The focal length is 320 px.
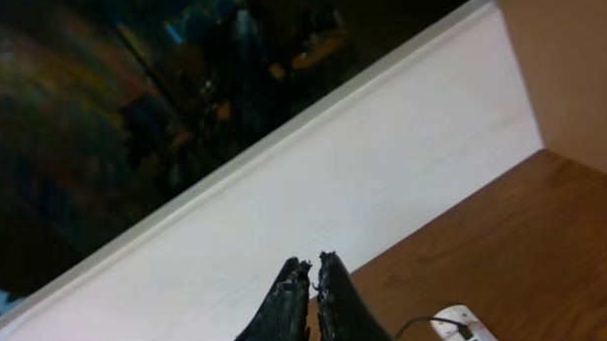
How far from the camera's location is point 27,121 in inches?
40.88

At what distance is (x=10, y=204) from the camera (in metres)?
1.125

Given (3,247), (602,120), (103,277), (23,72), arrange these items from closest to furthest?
(602,120) < (103,277) < (23,72) < (3,247)

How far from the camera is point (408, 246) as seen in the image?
734 mm

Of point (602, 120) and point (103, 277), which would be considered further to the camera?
point (103, 277)

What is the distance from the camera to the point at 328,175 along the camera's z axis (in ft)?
2.123

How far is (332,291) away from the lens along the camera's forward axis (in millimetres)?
76

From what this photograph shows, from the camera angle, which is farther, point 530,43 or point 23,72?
point 23,72

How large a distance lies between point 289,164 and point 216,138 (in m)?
0.578

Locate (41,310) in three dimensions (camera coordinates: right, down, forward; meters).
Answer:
(-0.511, 0.274, 0.628)

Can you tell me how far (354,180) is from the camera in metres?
0.663

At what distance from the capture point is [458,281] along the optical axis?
2.006ft

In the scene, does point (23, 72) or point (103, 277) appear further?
point (23, 72)

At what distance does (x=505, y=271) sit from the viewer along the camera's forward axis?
0.578 m

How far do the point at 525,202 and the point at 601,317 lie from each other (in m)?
0.245

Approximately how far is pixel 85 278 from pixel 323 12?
3.111 ft

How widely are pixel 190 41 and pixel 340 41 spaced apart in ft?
1.570

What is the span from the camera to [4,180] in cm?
109.7

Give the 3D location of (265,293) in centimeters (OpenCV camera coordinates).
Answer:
(-8.5, 27.4, 71.9)

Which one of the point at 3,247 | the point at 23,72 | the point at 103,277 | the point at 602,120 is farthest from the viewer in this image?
the point at 3,247

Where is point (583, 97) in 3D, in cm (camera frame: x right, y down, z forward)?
(48.9, -12.7, 55.6)

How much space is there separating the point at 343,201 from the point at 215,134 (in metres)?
0.616

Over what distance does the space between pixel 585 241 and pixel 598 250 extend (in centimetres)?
2.2
